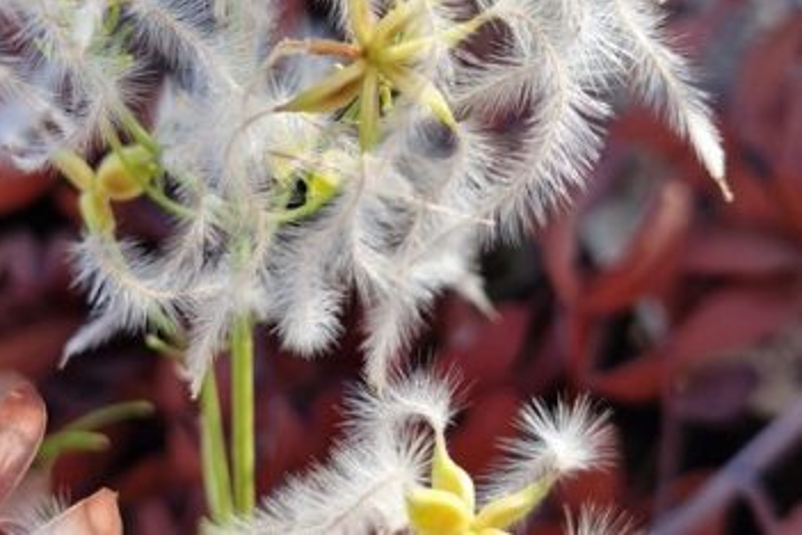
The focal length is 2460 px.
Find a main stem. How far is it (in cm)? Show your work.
Pixel: (243, 417)
Edges: (241, 316), (245, 515)
Span in the image = √((245 − 241)² + (515 − 316)²) = 199 px
True span ≈ 1.8 cm
Distance from the camera = focal length × true span ÷ span in the image = 2460 × 1.8 ÷ 199 = 22.3 cm
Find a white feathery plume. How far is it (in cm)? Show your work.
Pixel: (554, 446)
Edges: (485, 490), (606, 419)
Span in the image = √((606 − 485)² + (490 − 419)²) = 140 px
True span ≈ 1.2 cm
Distance from the camera = focal length × true span ÷ span in the image = 2460 × 1.2 ÷ 140 = 21.1 cm
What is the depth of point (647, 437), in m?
0.31
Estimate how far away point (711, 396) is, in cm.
29.9
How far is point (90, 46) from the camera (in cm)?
20.7
